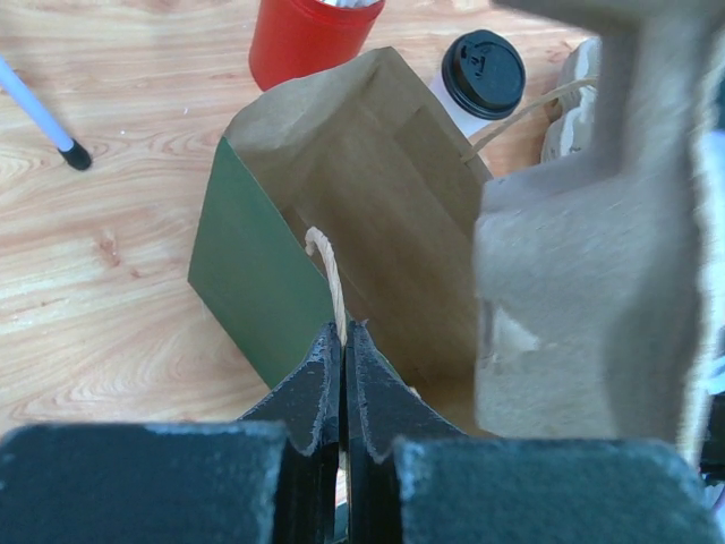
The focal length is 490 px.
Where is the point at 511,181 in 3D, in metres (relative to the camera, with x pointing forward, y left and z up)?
(0.130, -0.039, 0.024)

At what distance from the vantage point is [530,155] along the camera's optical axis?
63.1 cm

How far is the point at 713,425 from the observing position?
493 mm

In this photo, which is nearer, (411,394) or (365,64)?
(411,394)

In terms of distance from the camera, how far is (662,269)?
0.306 ft

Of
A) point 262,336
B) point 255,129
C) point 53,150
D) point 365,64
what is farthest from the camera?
point 53,150

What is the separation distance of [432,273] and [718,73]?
0.835ft

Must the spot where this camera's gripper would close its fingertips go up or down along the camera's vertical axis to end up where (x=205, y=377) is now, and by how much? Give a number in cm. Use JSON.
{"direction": "down", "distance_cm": 7.6}

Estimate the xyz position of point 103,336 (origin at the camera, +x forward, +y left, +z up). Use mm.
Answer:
(415, 224, -55)

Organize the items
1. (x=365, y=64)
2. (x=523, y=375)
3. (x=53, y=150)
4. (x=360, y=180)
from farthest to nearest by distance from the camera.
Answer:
1. (x=53, y=150)
2. (x=360, y=180)
3. (x=365, y=64)
4. (x=523, y=375)

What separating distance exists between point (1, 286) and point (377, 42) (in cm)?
47.2

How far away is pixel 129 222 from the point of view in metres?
0.44

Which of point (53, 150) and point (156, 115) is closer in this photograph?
point (53, 150)

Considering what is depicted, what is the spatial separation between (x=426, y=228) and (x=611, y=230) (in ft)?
0.71

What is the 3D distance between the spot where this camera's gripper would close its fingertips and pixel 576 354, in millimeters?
66

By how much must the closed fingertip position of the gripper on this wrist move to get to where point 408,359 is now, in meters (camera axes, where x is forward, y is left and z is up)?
(0.290, -0.046, -0.060)

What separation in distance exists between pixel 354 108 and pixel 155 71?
0.30 meters

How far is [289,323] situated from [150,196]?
241 mm

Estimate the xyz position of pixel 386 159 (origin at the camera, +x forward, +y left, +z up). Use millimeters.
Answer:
(305, -15, 70)

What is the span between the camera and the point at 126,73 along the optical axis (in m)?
0.48

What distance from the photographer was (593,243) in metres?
0.10

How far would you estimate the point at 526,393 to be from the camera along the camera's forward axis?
4.98 inches

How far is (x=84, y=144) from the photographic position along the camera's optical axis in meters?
0.45

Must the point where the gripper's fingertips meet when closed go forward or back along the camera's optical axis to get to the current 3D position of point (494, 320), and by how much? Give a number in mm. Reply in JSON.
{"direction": "back", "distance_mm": 23}

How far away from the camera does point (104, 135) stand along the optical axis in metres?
0.45

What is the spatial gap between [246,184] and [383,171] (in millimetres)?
109

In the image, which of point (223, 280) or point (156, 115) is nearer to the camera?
point (223, 280)
